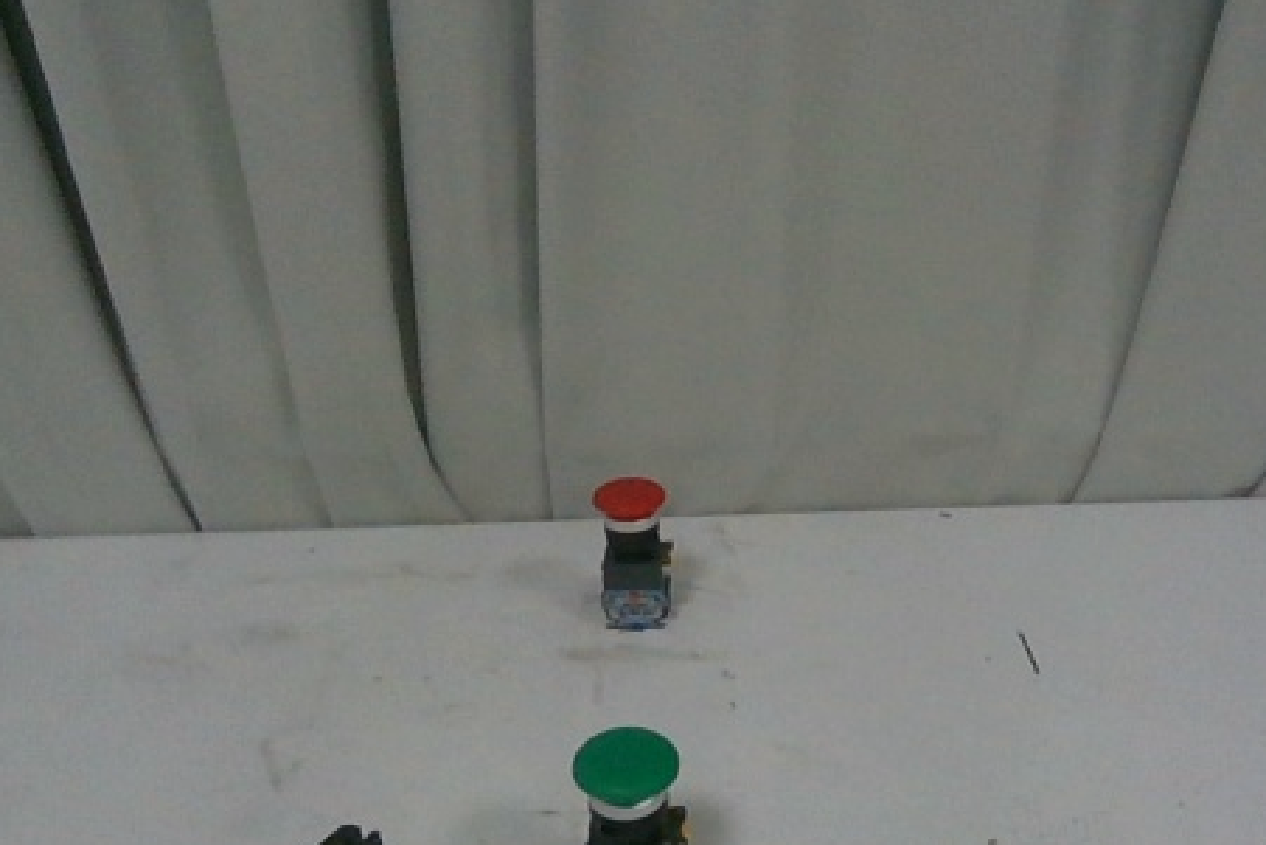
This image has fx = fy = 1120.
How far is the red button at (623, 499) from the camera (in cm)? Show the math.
Actual size ~ 3.6 cm
Endpoints: (593, 499), (663, 499)
Apparent size = 663 - 593 = 70 px
Depth = focal length * actual size / apparent size = 1120 * 3.6 / 70 = 57.6 cm
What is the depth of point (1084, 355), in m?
0.644
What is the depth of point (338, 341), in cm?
61.7
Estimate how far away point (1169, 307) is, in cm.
61.4
